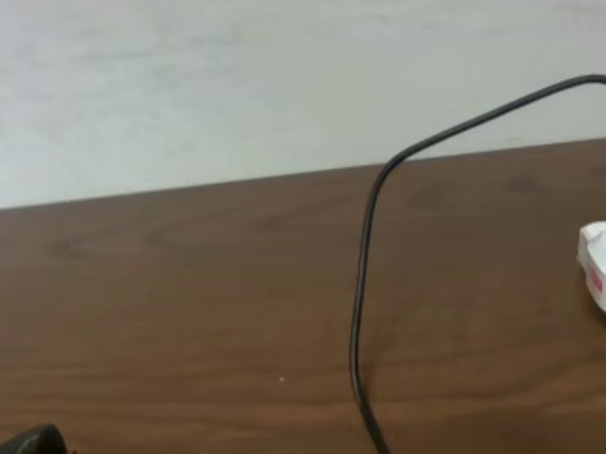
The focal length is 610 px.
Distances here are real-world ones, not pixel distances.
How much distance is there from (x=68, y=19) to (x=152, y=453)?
425 mm

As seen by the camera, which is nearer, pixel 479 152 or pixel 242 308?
pixel 242 308

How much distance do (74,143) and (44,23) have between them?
0.12 metres

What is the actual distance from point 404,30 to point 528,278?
0.27 meters

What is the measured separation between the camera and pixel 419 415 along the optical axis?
12.35 inches

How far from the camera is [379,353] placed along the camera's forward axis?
0.36m

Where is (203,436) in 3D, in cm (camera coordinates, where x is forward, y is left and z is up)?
(33.8, 5.4, -11.6)

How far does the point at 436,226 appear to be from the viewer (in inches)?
18.97

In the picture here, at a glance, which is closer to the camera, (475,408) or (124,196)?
(475,408)

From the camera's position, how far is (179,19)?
576mm

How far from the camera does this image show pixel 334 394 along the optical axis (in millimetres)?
342

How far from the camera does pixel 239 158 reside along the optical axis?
63.4cm

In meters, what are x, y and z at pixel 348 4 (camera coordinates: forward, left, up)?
(0.545, -0.041, 0.196)

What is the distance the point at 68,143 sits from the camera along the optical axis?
65.4 centimetres

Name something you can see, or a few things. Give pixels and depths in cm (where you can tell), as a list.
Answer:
- cable (359, 299)
- pale wall (334, 34): 56.0 cm

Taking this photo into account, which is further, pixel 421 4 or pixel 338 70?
pixel 338 70

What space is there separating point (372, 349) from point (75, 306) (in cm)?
25.2

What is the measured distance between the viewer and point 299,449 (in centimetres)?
31.4
